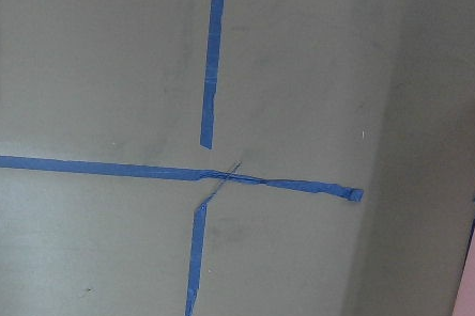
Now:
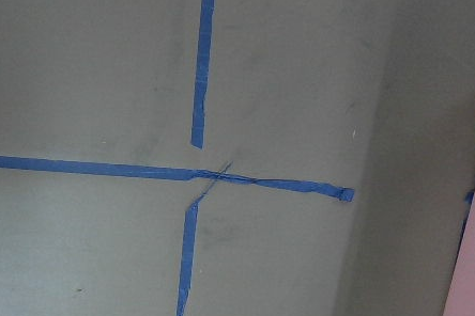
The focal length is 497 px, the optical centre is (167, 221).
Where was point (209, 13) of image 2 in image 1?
[218, 14]
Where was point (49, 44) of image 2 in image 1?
[59, 45]
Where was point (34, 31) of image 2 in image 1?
[45, 32]
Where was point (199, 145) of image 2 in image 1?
[208, 145]
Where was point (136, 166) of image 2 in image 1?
[145, 166]
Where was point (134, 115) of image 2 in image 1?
[143, 116]
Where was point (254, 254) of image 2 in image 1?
[262, 254]
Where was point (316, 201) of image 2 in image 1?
[324, 201]
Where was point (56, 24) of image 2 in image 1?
[66, 25]
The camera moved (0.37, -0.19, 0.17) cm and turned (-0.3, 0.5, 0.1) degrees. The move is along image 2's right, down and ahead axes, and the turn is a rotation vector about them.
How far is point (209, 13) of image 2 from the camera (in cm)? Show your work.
Same point in image 1: (218, 14)
Lens distortion: small
With the camera's turn undone = (218, 14) rotated by (0.3, -0.5, -0.1) degrees = (213, 11)
Shift in x = 213 - 209 = 4 px, too small to triangulate
Depth by eye ≈ 38.9 cm
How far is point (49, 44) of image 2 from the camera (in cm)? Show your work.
Same point in image 1: (59, 45)
Lens distortion: small
With the camera's turn undone = (59, 45) rotated by (0.3, -0.5, -0.1) degrees = (54, 42)
Shift in x = 54 - 49 = 5 px, too small to triangulate
Depth by eye ≈ 39.5 cm
